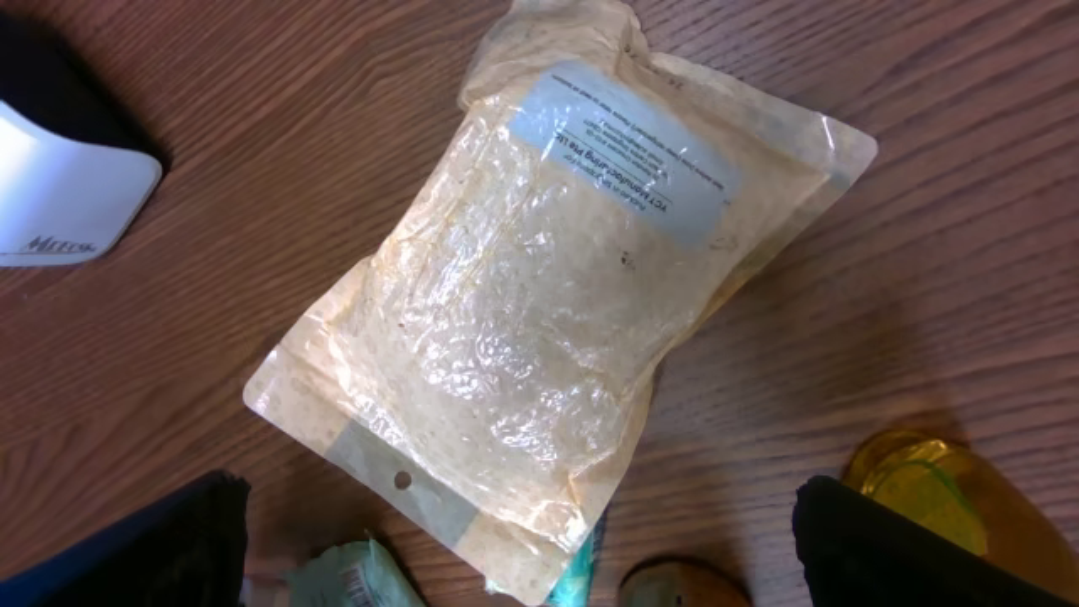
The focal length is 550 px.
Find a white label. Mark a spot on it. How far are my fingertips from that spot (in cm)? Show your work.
Where the fingertips would meet: at (533, 502), depth ≈ 9.5 cm
White label: at (597, 128), depth ≈ 18.3 cm
Ahead = object depth − fingertip depth = 18.3 − 9.5 = 8.8 cm
Right of the fingertips ≈ 2.1 cm
Down from the fingertips ≈ -9.3 cm
Distance = √(ahead² + right² + down²) = √(8.8² + 2.1² + (-9.3)²) = 13.0 cm
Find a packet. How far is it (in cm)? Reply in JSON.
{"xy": [631, 179], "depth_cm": 18.8}
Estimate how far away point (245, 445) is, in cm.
31.7
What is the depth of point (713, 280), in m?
0.195
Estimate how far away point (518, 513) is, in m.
0.233
